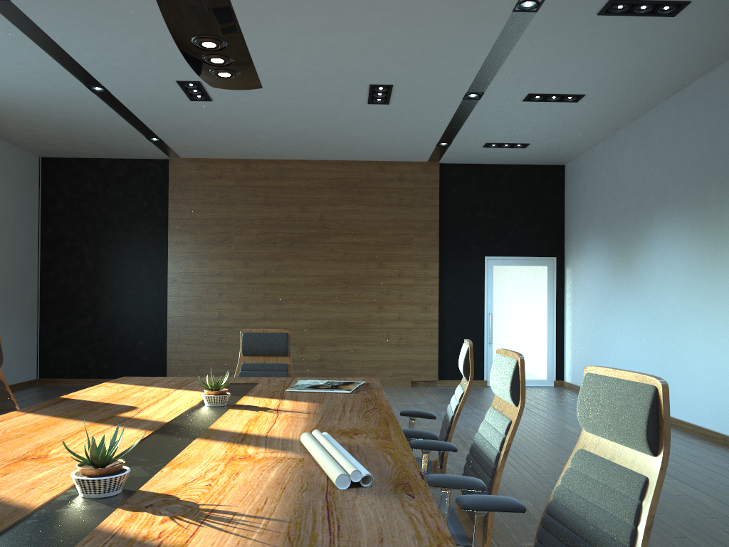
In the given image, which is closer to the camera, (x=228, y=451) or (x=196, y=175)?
(x=228, y=451)

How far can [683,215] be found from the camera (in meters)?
6.88

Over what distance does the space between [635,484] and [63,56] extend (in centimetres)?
645

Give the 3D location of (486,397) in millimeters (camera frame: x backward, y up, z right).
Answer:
(-9166, -1382, 1775)

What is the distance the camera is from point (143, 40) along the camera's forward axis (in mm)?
5757

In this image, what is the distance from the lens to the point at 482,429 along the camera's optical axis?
9.02 feet

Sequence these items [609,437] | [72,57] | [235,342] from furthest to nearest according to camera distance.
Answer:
[235,342]
[72,57]
[609,437]

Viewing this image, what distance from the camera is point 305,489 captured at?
67.7 inches

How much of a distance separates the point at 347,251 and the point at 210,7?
7.70 meters

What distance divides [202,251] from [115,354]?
7.26 ft

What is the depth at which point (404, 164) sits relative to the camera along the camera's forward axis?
10.4 metres

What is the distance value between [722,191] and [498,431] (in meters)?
4.96

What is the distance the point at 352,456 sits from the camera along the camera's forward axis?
2.11 meters

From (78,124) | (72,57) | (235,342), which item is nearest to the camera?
(72,57)

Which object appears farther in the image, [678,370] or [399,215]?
[399,215]

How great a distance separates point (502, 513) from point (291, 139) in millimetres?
6617

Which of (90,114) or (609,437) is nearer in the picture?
(609,437)

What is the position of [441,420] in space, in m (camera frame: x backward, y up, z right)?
(-7.27, -1.36, 0.88)

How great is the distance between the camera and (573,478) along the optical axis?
1919 mm

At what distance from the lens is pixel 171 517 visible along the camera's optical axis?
4.88ft

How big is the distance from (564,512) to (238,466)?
3.30 feet

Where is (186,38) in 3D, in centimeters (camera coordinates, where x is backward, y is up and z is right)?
(-292, 123, -83)

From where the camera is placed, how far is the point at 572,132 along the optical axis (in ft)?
28.4
